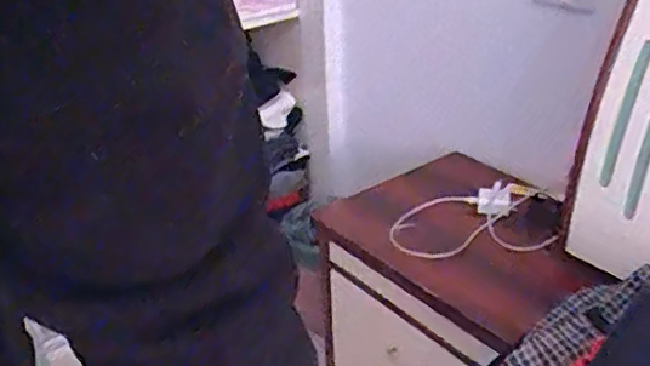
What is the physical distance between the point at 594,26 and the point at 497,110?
306 millimetres

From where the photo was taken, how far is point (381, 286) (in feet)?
3.596

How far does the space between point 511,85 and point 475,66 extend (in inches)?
3.65

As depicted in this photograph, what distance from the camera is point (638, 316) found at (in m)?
0.804

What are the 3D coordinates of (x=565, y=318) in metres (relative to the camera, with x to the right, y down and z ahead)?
(0.280, 0.157, 0.810)

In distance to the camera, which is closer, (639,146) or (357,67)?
(639,146)

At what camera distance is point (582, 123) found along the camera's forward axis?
1.205 meters

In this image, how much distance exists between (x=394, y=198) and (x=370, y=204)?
0.149 ft

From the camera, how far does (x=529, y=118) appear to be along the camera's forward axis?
1.326 metres

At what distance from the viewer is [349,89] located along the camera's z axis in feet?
5.724

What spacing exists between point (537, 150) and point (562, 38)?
220 millimetres

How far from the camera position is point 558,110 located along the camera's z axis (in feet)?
4.131

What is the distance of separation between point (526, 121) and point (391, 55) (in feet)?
1.357

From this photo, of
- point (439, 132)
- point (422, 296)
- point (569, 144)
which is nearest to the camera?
point (422, 296)

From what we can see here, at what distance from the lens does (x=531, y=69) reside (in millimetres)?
1281

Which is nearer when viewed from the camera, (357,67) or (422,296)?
(422,296)

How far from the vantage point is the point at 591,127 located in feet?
4.064

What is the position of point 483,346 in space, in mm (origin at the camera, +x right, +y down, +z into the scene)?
(217, 223, 954)

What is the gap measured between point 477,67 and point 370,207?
1.317 feet

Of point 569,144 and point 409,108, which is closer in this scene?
point 569,144

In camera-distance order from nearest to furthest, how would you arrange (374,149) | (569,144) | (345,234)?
(345,234) < (569,144) < (374,149)

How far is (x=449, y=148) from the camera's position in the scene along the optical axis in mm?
1488

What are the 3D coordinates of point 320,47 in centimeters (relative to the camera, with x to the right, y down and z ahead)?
(-1.1, -34.2, 176.0)
